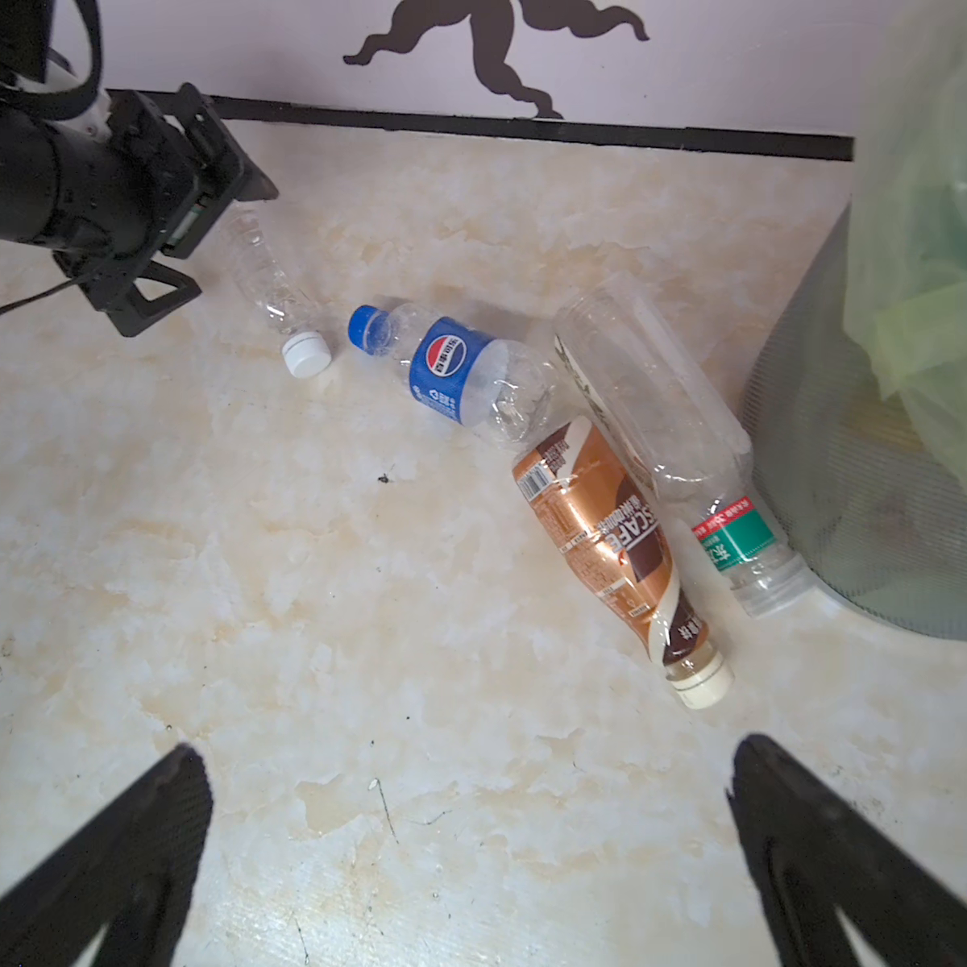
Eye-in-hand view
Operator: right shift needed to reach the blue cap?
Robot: no
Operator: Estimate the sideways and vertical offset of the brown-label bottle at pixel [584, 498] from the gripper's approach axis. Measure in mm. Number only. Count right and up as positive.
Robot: [68, -66]
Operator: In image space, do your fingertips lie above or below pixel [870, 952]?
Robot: above
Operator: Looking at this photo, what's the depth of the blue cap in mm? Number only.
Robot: 389
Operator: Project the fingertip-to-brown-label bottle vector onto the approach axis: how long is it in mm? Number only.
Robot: 198
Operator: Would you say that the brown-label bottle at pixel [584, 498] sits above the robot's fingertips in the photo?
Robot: yes
